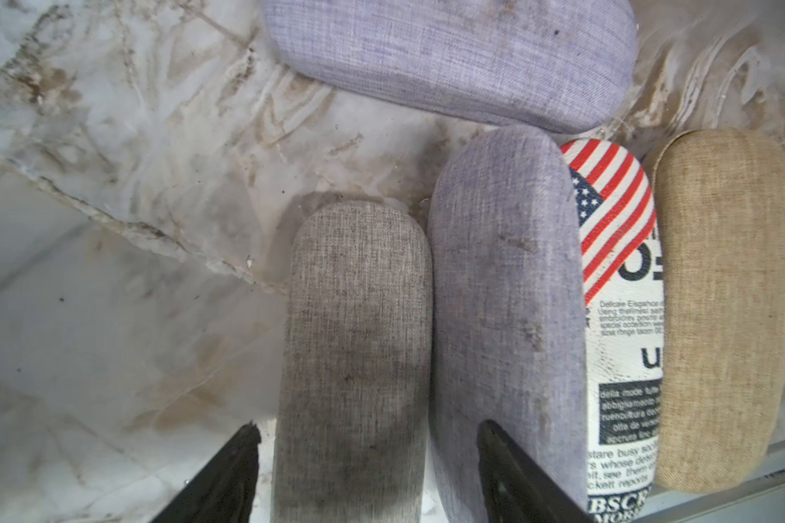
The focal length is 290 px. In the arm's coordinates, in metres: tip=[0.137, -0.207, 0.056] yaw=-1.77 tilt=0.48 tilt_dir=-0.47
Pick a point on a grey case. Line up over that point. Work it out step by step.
Grey case: at (356, 339)
Going straight down, the gripper lands at: (363, 424)
Gap right in the picture ≈ -0.002 m
Gap up in the picture ≈ 0.028 m
Picture right, in the arm's axes = (cos(yaw), sin(yaw)) = (cos(-1.77), sin(-1.77)) = (-0.198, -0.980)
Picture up, in the arm's axes = (-sin(yaw), cos(yaw)) = (0.980, -0.198)
Move = gap right · picture right + gap up · picture up = -0.002 · (-0.198, -0.980) + 0.028 · (0.980, -0.198) = (0.028, -0.004) m
Goal = tip + move = (0.137, -0.207) + (0.028, -0.004) = (0.165, -0.211) m
Distance to move = √(0.028² + (-0.004)²) = 0.028 m
Lined up already (within 0.02 m)? 0.028 ≥ 0.02, so no
